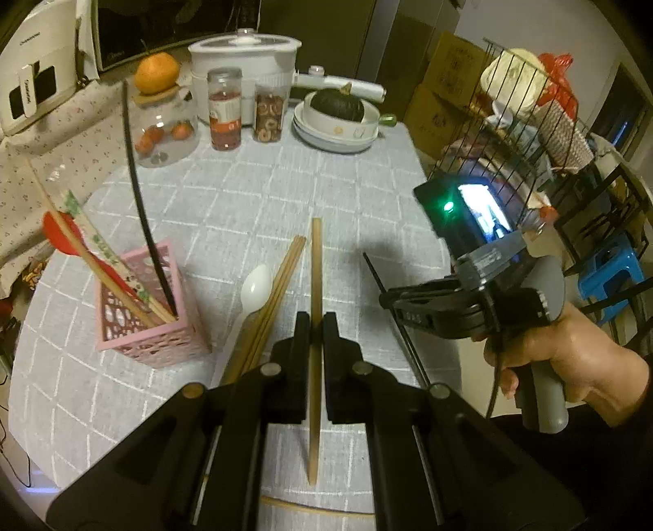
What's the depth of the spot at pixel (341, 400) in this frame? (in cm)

Approximately 7.1cm.

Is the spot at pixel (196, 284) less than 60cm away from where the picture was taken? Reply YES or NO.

YES

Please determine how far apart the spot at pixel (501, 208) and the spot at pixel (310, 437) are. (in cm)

Around 20.6cm.

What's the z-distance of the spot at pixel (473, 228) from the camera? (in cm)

Close to 12.4cm.

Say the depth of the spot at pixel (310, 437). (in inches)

The depth is 4.8in.

